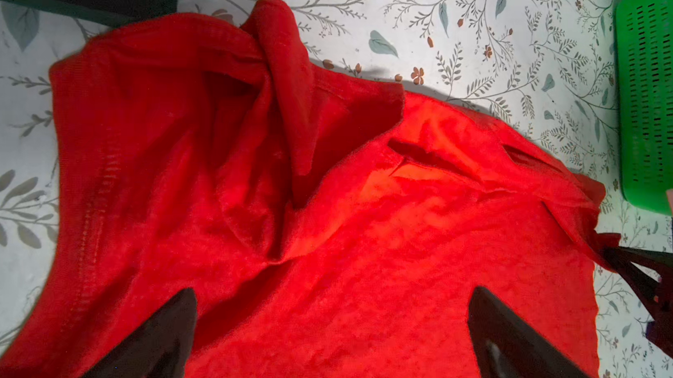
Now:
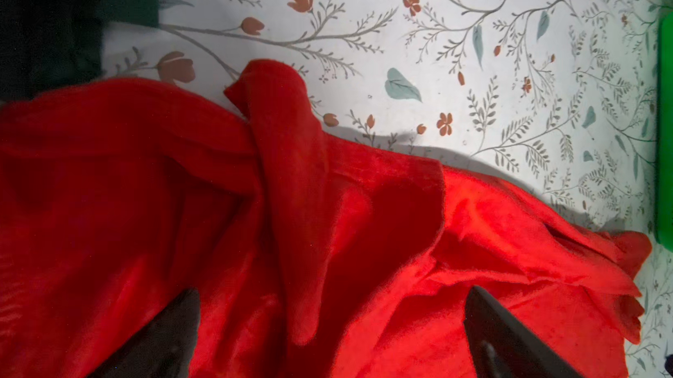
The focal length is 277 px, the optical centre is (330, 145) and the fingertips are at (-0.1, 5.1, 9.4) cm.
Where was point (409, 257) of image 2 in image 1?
[374, 136]
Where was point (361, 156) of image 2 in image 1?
[340, 81]
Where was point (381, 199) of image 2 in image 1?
[355, 109]
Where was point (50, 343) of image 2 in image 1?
[139, 184]
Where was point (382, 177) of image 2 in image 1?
[357, 96]
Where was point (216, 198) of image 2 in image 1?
[239, 98]
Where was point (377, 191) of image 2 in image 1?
[353, 104]
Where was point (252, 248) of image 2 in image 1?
[265, 119]
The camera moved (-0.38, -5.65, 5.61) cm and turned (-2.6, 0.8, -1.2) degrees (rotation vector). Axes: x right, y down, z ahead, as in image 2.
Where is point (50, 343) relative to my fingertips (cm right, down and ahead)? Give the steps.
In image 1: (139, 184)
Lens distortion: small
With the camera's turn undone = (139, 184) rotated by (2.6, -0.8, 1.2) degrees = (134, 168)
Shift in y = 168 − 343 = -175 px
Pixels from centre = 168 − 145 = 23 px
Depth = (focal length × move down − pixels from centre × move ahead) / shift = (277 × (-5.65) − 23 × 5.61) / (-175) = (-1565.05 − 129.03) / (-175) = -1694.08 / (-175) = 9.7 cm
Right of the camera ≈ -9.9 cm
Down from the camera ≈ 6.5 cm
Offset = (right, down, depth) − fingertips = (-9.9, 6.5, 9.7) − (-0.1, 5.1, 9.4) = (-9.8, 1.4, 0.3) cm
Between the fingers? no
